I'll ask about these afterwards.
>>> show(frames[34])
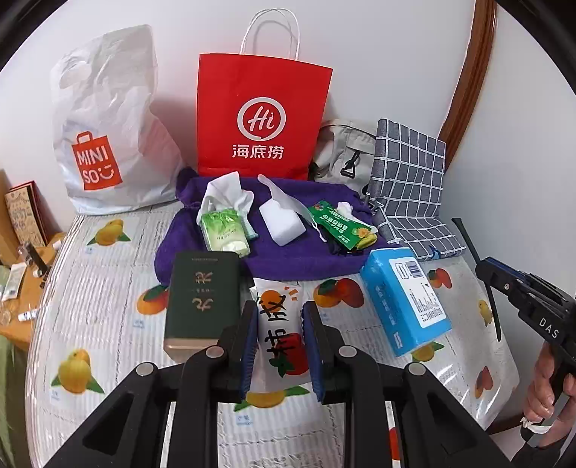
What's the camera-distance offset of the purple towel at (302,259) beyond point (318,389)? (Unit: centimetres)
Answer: approx. 25.2 centimetres
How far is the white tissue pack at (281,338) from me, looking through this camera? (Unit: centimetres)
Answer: approx. 10.6 centimetres
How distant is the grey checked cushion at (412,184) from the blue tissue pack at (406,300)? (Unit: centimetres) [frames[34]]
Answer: approx. 31.6 centimetres
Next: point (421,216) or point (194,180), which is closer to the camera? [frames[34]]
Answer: point (194,180)
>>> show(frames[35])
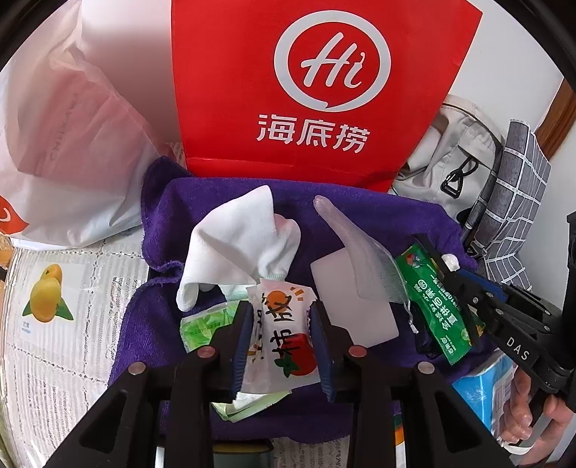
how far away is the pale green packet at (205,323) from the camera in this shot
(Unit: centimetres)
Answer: approx. 12.1 centimetres
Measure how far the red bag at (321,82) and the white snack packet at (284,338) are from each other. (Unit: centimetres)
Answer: approx. 16.7 centimetres
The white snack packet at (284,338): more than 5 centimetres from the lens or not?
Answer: yes
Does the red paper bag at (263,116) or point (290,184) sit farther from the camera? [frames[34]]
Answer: point (290,184)
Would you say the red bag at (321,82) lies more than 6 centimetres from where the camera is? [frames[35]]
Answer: yes
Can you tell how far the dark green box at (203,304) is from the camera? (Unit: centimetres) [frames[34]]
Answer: approx. 21.2 centimetres
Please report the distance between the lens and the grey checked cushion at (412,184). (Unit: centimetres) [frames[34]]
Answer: approx. 47.5 centimetres
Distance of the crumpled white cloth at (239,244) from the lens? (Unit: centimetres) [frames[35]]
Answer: approx. 15.3 centimetres
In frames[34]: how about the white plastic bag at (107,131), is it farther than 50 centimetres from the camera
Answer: no
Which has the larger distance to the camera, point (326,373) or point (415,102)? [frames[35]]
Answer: point (415,102)
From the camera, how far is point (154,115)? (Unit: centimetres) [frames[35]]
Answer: approx. 23.1 centimetres
